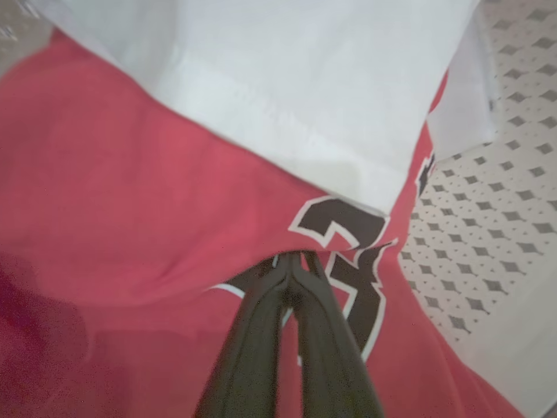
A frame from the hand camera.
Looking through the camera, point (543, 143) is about 13 centimetres away.
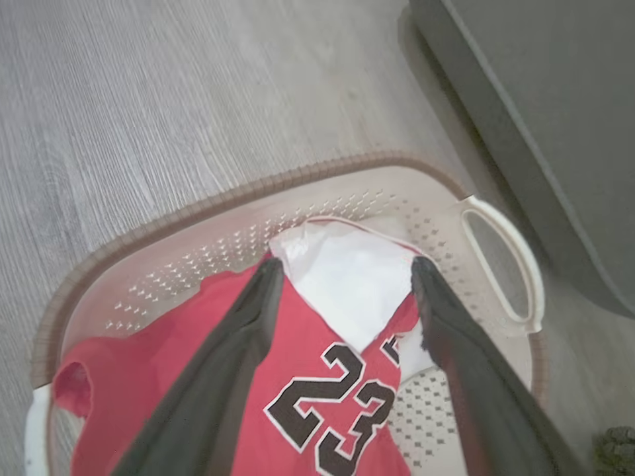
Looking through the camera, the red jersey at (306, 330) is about 25 centimetres away.
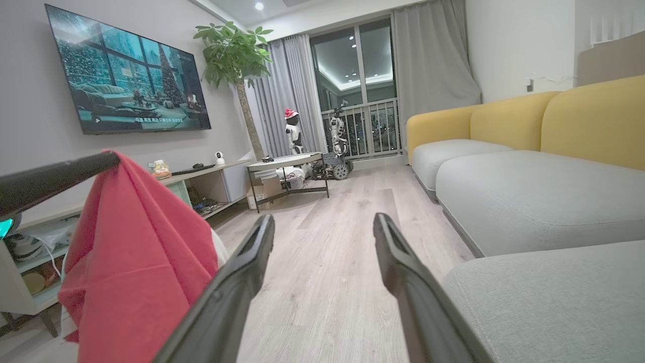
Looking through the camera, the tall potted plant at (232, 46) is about 289 centimetres away.
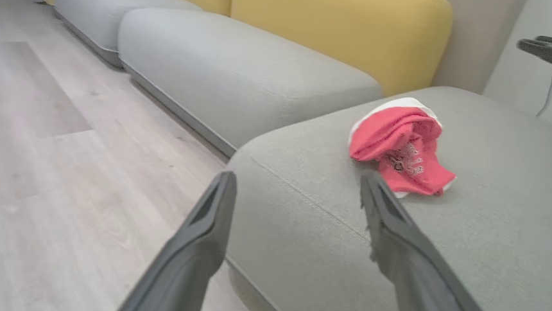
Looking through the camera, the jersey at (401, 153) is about 48 centimetres away.
